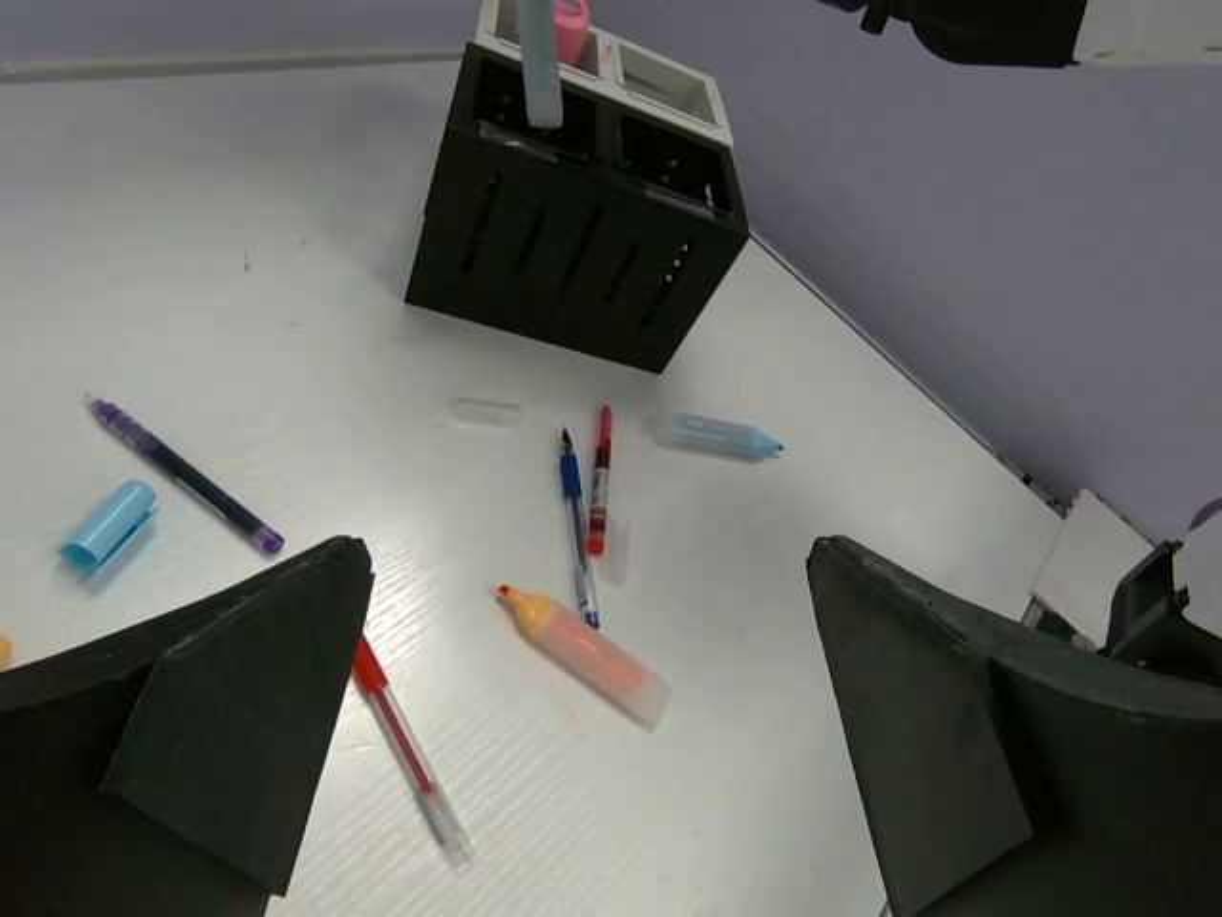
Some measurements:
Depth reading at the blue pen @ [569, 472]? A rough figure will do.
~450 mm
Width across the teal cap @ [107, 533], please. A rough figure will do.
~20 mm
Find the distance between the dark purple pen @ [117, 421] and the blue pen @ [569, 472]. A rough figure will do.
~233 mm
What depth does the camera see the dark purple pen @ [117, 421] at? A rough figure will do.
~354 mm
